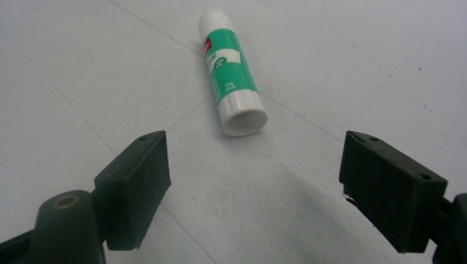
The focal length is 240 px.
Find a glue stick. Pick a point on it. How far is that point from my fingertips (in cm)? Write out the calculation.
Where the fingertips would meet: at (252, 145), depth ≈ 11.2 cm
Glue stick: at (242, 112), depth ≈ 12.7 cm
Forward = object depth − fingertip depth = 12.7 − 11.2 = 1.5 cm
Right of the fingertips ≈ -0.4 cm
Down from the fingertips ≈ -1.7 cm
Straight-line distance = √(forward² + right² + down²) = √(1.5² + (-0.4)² + (-1.7)²) = 2.3 cm
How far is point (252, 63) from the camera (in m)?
0.179
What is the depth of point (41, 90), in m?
0.174
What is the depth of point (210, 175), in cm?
13.3
